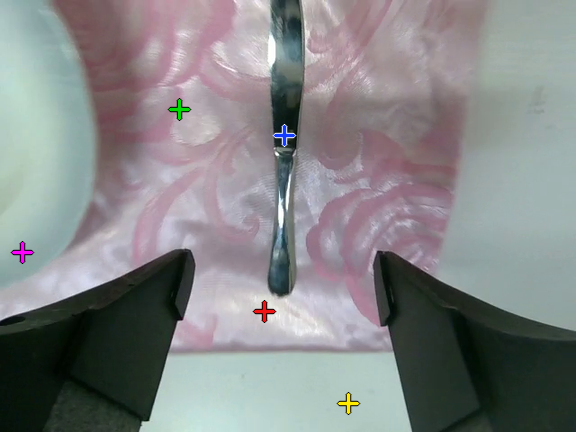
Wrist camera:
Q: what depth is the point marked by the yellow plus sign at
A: 28 cm.
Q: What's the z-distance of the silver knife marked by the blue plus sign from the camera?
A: 18 cm.
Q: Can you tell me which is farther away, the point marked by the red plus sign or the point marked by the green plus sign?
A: The point marked by the red plus sign.
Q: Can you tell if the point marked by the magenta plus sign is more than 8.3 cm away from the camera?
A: Yes.
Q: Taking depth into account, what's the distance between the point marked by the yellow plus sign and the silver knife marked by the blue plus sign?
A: 22 cm.
